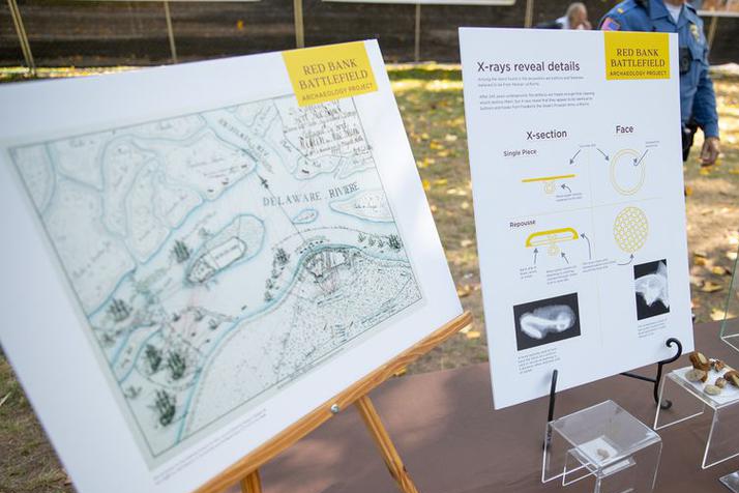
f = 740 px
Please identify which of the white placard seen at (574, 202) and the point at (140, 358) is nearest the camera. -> The point at (140, 358) is the nearer one.
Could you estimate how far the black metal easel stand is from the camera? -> Maybe 1.61 m.
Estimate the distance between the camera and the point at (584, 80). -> Depth: 1.38 m.
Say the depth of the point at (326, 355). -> About 1.15 m.
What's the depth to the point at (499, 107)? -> Its depth is about 1.30 m.
